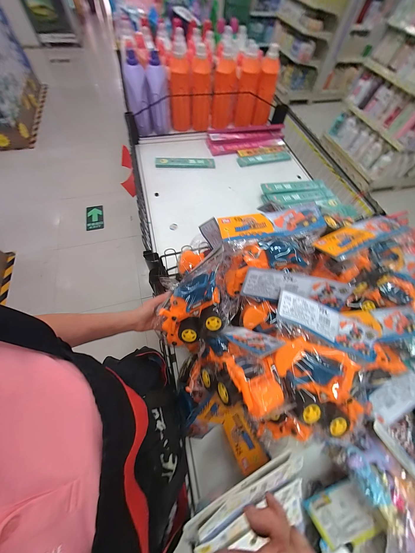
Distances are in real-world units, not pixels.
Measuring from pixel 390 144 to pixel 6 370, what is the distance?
2.75 m

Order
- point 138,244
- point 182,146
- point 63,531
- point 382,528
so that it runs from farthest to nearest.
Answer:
point 138,244, point 182,146, point 382,528, point 63,531

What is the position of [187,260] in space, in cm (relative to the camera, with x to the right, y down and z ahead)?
(-5.9, -4.6, 56.4)

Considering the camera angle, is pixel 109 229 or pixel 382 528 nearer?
pixel 382 528

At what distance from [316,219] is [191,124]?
1.16m

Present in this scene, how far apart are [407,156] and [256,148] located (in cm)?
164.9

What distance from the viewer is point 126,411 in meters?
0.22

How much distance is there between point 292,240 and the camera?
1.451ft

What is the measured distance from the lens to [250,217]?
465 mm

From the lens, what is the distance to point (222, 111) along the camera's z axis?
1.20 metres

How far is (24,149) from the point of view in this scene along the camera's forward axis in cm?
194.5

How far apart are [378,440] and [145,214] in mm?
1059

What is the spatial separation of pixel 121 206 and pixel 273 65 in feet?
4.67

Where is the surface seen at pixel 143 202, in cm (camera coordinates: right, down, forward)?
(-31.4, -36.1, 94.4)

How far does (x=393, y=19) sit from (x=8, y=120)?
132.39 inches

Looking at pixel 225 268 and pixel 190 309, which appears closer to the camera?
pixel 190 309

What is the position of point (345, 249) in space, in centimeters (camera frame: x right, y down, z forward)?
(29.6, -5.9, 41.3)

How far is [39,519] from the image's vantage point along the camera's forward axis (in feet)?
0.45

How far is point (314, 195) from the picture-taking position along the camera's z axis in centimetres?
93.1

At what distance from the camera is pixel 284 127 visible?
3.867 ft

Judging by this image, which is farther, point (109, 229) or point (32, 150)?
point (32, 150)

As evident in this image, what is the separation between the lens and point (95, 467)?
0.541ft

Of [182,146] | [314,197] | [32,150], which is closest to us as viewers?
[314,197]
